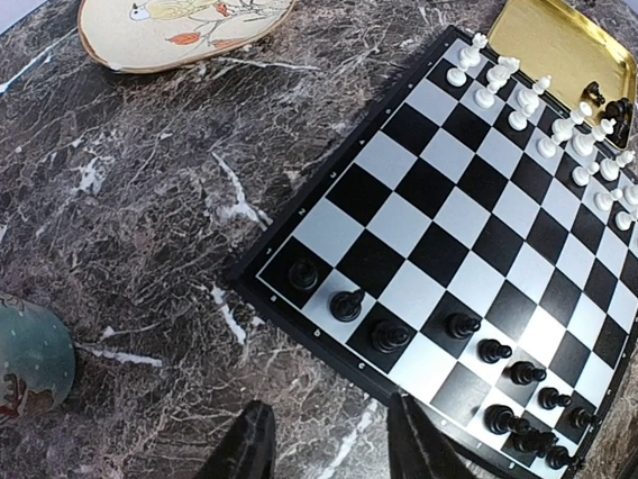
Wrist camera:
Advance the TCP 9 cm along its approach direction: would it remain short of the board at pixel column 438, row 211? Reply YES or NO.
YES
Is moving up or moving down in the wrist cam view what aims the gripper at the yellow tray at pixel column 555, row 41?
Up
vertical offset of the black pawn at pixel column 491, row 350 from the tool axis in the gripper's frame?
Down by 7.3 cm
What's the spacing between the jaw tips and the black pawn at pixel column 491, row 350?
Approximately 15.3 cm
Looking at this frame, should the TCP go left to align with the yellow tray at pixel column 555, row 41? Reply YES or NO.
NO
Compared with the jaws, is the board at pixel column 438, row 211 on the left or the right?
Right
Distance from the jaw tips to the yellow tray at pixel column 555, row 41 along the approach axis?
Approximately 32.0 cm
